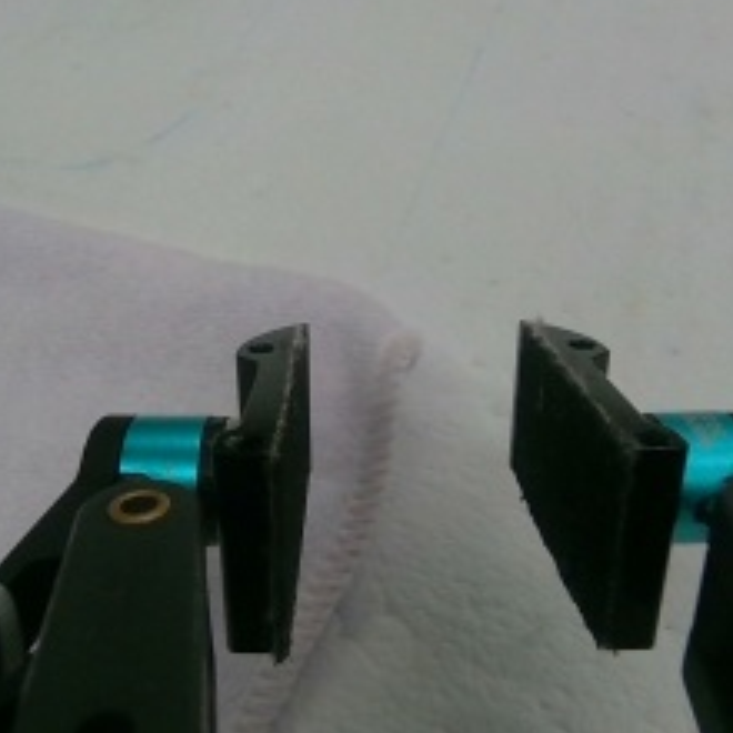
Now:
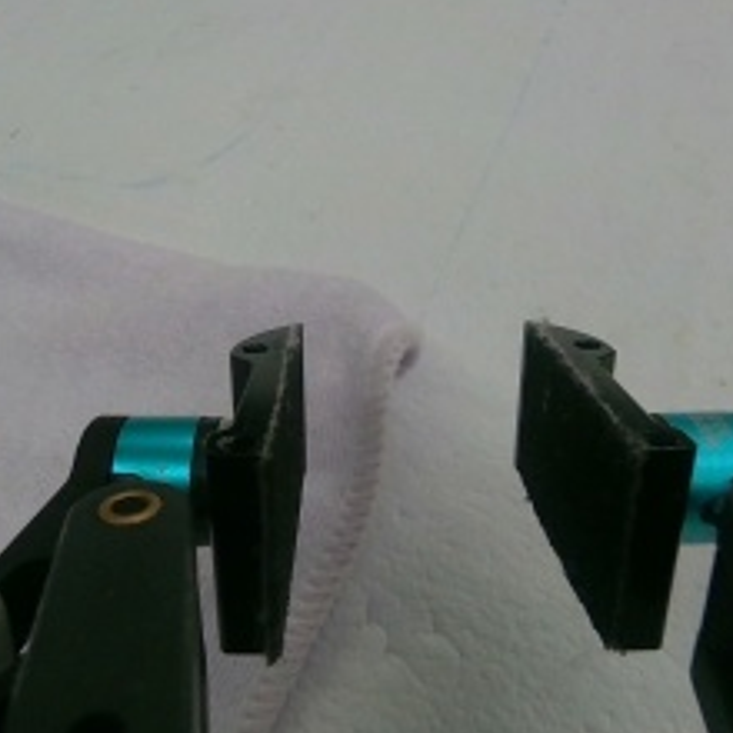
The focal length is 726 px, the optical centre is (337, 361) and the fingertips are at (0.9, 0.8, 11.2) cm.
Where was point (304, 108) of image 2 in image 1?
[253, 84]
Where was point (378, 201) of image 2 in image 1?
[329, 177]
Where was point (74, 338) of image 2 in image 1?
[51, 344]
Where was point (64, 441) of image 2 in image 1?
[45, 452]
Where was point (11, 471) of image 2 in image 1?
out of view
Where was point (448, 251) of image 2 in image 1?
[400, 226]
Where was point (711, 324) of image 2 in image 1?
[663, 293]
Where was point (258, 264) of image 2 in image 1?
[238, 260]
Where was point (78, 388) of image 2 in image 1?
[56, 396]
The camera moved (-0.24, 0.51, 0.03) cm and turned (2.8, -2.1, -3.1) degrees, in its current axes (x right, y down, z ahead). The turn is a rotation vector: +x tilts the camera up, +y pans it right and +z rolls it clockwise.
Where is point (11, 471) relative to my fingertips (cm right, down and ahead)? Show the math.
Match in image 1: out of view, so can't triangulate
Depth ≈ 15.4 cm
Right of the camera = (x − centre x) × depth ÷ focal length = (11 − 337) × 15.4 ÷ 726 = -6.9 cm
Down from the camera = (y − centre y) × depth ÷ focal length = (471 − 361) × 15.4 ÷ 726 = 2.3 cm
Offset = (right, down, depth) − fingertips = (-6.9, 2.3, 15.4) − (0.9, 0.8, 11.2) = (-7.8, 1.5, 4.2) cm
Between the fingers? no
